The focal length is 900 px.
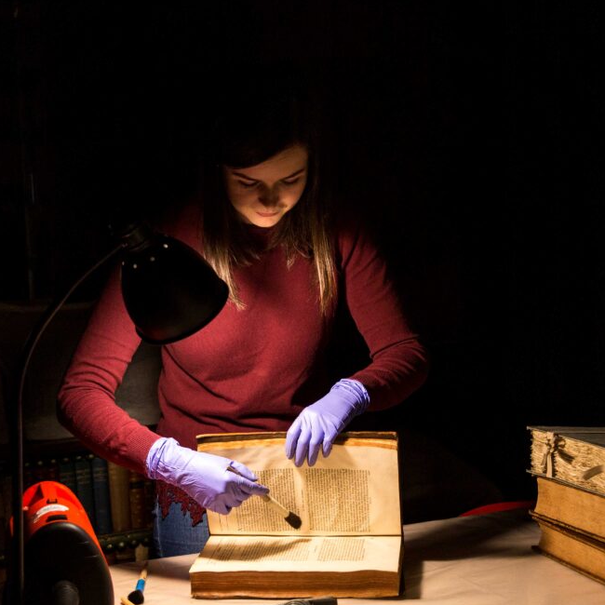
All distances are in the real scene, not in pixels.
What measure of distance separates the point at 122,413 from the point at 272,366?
1.19 feet

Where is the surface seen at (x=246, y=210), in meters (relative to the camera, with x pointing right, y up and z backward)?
(-0.12, 0.20, -1.97)

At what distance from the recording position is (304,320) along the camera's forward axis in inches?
80.2

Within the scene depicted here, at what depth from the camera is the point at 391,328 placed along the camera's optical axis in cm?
209

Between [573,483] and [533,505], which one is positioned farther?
[533,505]

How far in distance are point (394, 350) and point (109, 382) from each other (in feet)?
2.08

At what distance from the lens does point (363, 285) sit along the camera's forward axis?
2099 millimetres

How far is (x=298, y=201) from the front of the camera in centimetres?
203

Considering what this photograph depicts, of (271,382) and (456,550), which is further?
(271,382)

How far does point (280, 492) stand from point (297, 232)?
2.26 feet

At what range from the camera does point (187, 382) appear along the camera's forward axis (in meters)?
2.02

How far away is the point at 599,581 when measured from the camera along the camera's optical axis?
4.86ft

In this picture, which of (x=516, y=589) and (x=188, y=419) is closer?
(x=516, y=589)

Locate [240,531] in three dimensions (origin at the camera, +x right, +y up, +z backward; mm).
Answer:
(-110, -406, -1585)

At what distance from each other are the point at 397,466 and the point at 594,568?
14.6 inches

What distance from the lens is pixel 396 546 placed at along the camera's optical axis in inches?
58.9

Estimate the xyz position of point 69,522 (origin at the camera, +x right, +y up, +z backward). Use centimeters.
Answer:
(-34, -32, -131)

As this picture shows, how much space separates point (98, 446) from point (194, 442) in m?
0.27

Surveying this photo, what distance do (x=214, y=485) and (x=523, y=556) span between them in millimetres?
574

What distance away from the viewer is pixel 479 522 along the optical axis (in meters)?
1.83

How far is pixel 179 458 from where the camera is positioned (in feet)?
5.48
